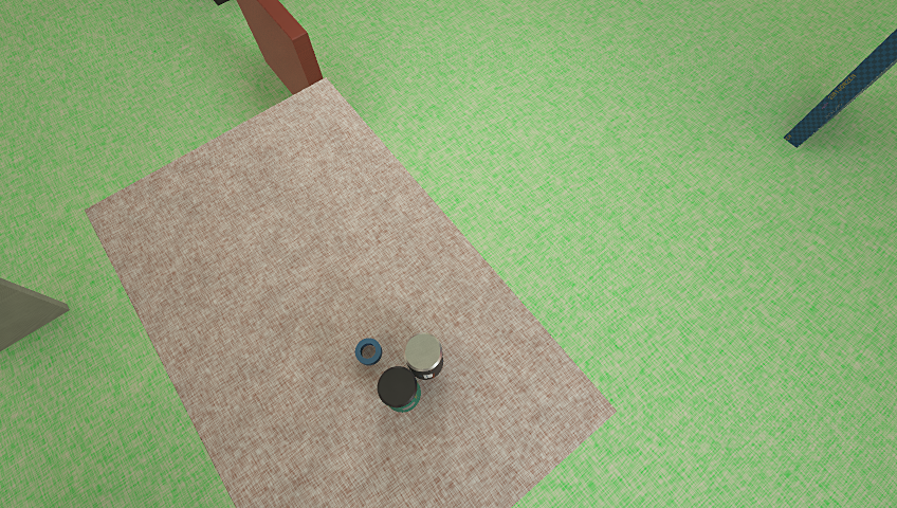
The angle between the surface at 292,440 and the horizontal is 0°.
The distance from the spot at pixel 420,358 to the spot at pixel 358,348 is 7 inches.
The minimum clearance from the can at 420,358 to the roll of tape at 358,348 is 2 inches.
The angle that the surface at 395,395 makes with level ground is 0°.
